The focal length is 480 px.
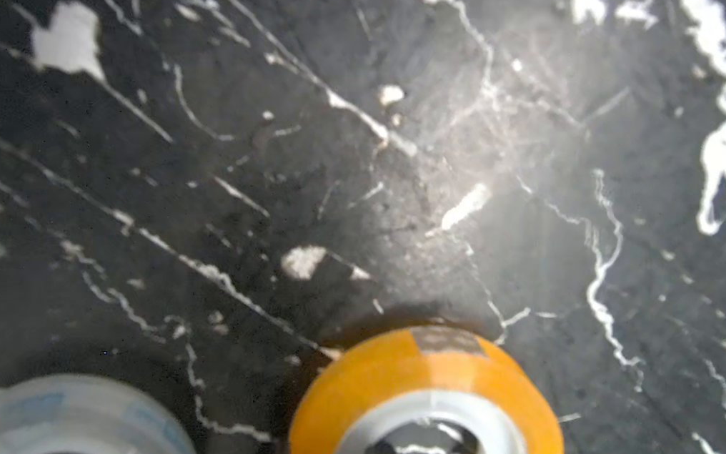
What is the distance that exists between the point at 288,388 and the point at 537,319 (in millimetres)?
52

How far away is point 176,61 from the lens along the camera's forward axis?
0.237 ft

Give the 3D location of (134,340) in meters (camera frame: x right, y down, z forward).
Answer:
(-0.042, 0.019, 0.086)

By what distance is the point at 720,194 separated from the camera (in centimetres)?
9.9

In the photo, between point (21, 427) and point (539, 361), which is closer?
point (21, 427)

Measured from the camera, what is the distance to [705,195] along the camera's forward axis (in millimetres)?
98

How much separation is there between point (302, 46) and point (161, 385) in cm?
6.4

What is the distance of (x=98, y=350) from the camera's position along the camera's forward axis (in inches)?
3.37

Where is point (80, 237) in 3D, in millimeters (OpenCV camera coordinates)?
(-48, 2, 78)

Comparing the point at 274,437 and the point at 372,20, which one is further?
the point at 274,437

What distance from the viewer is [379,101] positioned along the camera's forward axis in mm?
80

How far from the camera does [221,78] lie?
0.074 meters

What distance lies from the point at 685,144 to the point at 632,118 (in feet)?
0.042

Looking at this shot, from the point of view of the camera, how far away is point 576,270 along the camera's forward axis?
3.88 inches

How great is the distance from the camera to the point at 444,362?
89 millimetres

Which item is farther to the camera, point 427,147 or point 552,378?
point 552,378

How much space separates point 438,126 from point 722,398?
3.64 inches
